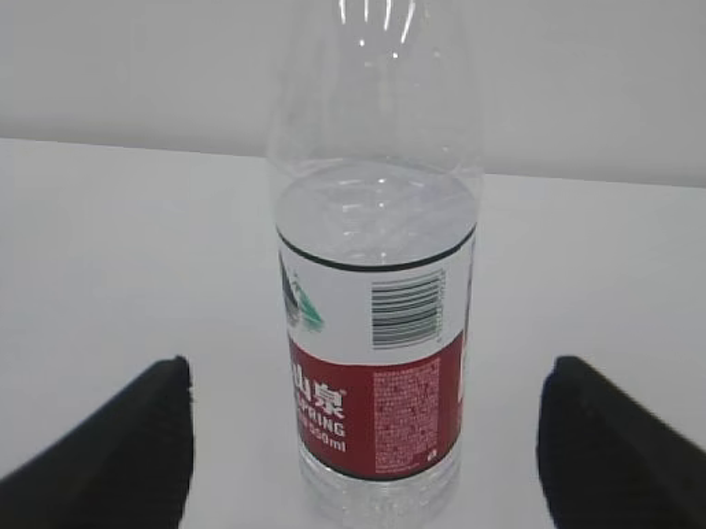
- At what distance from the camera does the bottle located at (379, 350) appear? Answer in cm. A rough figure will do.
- 20 centimeters.
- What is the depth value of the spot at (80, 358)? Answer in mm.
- 345 millimeters.
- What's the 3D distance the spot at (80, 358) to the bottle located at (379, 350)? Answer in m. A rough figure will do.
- 0.21 meters.
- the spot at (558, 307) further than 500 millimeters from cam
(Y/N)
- N.
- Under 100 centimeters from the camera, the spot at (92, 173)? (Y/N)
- Y.
